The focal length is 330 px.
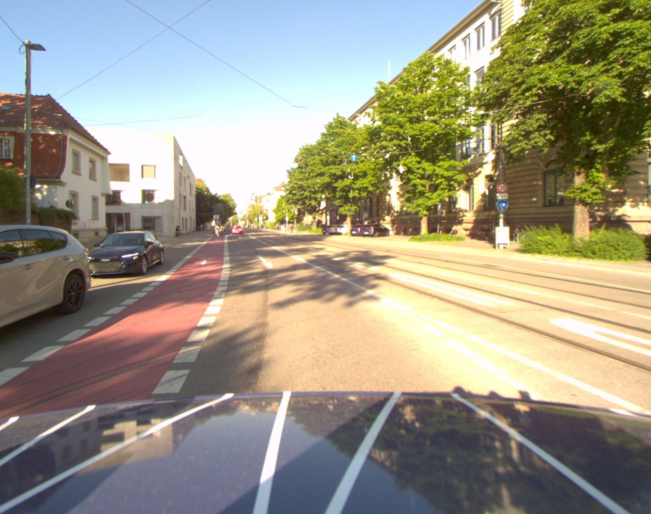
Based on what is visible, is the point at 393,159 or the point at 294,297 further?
the point at 393,159

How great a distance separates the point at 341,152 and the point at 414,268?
28.8m

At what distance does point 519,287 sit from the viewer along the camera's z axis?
8938 millimetres

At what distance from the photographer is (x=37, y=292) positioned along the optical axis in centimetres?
471

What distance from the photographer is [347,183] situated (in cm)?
3757

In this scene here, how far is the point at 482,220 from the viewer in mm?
28820

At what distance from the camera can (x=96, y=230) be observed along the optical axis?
24.9m

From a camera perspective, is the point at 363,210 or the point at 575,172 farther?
the point at 363,210

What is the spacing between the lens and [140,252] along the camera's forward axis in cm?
1000

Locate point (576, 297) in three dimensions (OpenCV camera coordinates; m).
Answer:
(5.41, 0.83, 7.97)

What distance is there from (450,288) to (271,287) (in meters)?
4.54

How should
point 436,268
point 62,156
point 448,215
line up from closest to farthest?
1. point 436,268
2. point 62,156
3. point 448,215

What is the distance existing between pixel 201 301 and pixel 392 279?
5.39 metres

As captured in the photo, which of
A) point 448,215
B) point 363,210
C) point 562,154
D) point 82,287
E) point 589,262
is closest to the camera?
point 82,287

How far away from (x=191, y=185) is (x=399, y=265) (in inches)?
2304

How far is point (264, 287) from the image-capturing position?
8794mm

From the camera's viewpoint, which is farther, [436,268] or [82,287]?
[436,268]

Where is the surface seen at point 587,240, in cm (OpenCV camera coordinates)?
(1127, -81, 1578)

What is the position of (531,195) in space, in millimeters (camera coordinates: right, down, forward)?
(13994, -4359, 24213)

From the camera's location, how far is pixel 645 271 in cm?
1301

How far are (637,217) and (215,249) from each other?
924 inches

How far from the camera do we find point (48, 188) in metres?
18.6

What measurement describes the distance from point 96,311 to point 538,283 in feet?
36.0
